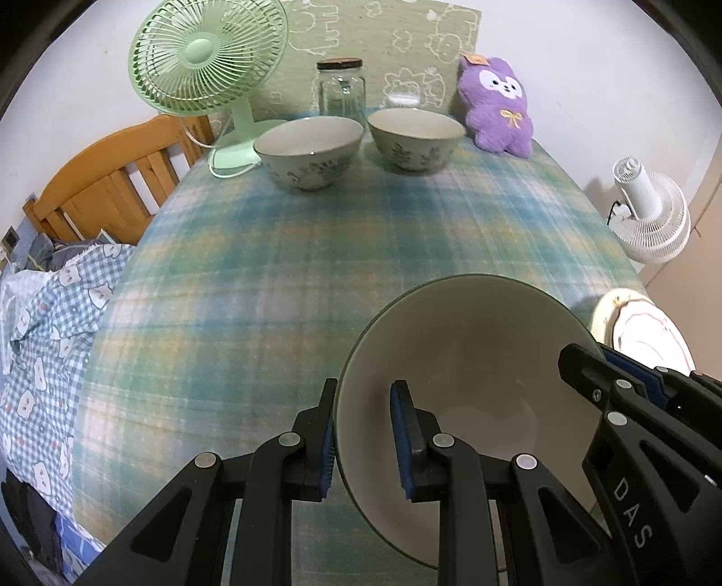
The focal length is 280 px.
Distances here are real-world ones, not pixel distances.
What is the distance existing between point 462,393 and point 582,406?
68 mm

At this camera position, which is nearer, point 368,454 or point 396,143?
point 368,454

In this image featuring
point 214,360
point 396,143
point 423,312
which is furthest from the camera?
point 396,143

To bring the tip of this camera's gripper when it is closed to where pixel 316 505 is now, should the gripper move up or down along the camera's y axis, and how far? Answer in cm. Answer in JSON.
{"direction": "down", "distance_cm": 8.8}

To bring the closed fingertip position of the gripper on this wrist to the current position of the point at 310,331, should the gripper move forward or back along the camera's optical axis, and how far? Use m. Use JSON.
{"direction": "forward", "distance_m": 0.081}

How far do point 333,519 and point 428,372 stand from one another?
0.372ft

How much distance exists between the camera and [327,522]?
139 mm

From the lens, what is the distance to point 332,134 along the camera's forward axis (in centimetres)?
29.4

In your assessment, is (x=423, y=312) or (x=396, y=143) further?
(x=396, y=143)

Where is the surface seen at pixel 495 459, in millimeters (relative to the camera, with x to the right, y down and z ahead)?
(41, 45, 70)

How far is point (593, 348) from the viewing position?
97mm

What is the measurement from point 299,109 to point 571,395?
62.3 cm

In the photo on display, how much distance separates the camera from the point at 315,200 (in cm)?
29.8

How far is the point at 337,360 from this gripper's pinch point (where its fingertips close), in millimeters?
70

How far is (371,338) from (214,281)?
200mm

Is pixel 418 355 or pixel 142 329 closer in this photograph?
pixel 418 355

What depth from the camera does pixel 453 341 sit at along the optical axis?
136 millimetres

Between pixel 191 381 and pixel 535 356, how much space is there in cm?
23.8

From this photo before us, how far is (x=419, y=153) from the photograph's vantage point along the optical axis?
0.276 meters

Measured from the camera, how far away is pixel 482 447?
0.137 m

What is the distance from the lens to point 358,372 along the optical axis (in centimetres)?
10.2

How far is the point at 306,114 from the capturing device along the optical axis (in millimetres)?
451

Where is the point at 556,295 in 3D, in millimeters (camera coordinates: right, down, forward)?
(191, -19, 227)

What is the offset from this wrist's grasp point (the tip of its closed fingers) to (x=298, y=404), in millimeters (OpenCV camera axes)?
(-45, 28, 51)

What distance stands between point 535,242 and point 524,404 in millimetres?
216

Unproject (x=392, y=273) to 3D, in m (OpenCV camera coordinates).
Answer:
(0.025, -0.035, 0.239)

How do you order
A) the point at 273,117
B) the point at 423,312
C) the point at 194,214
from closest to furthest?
the point at 423,312
the point at 194,214
the point at 273,117
